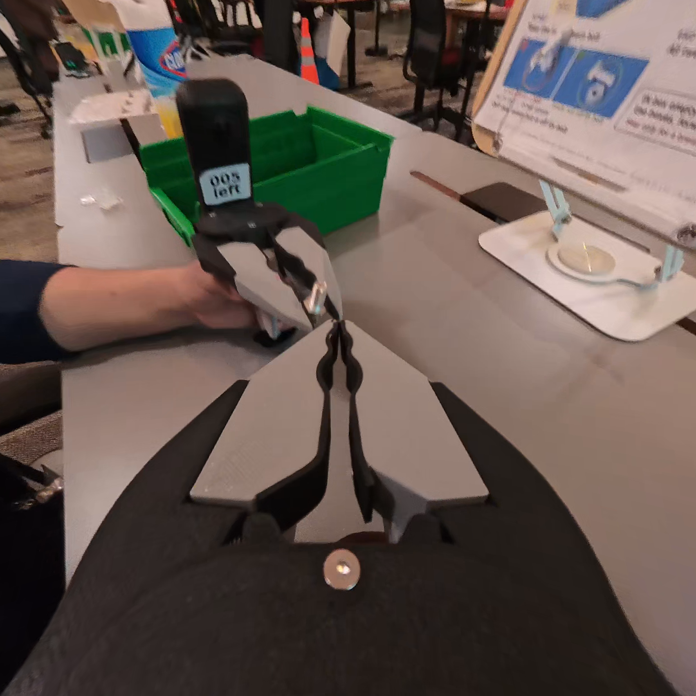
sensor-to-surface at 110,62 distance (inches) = 52.1
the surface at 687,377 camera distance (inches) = 11.9
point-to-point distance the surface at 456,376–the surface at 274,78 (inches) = 50.8
